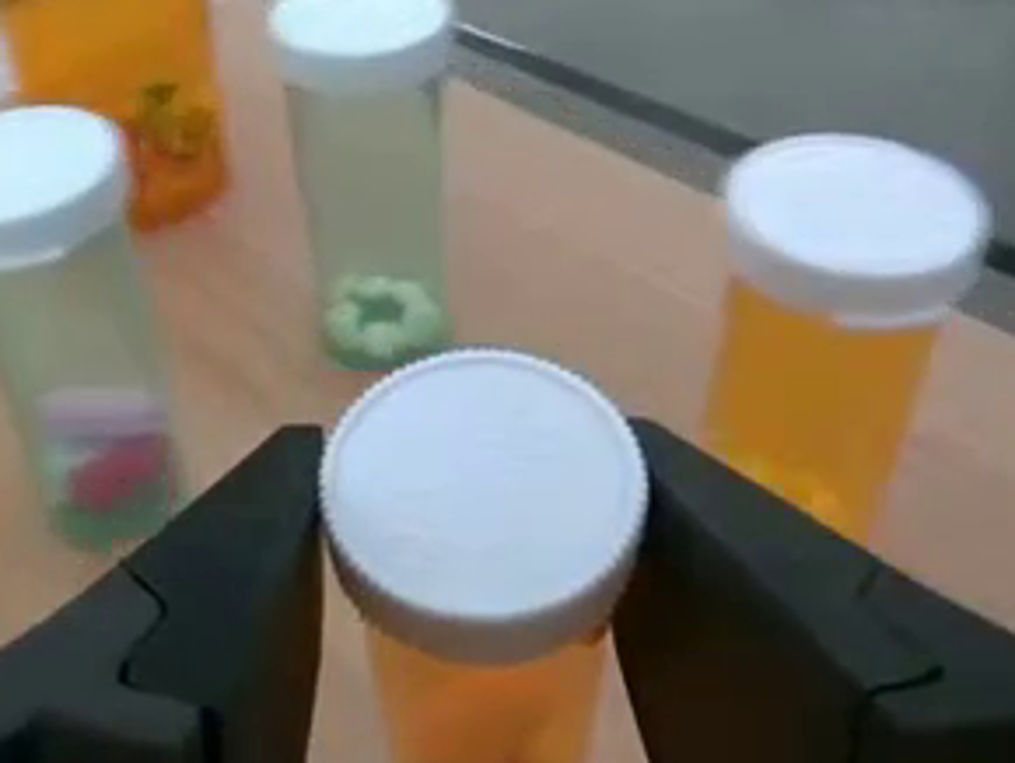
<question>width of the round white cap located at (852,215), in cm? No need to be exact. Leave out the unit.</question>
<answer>3</answer>
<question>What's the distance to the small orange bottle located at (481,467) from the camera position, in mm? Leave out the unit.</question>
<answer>93</answer>
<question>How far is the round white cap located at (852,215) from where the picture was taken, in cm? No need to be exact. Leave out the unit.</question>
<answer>12</answer>
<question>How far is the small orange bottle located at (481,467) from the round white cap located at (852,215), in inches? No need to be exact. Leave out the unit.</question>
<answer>2</answer>
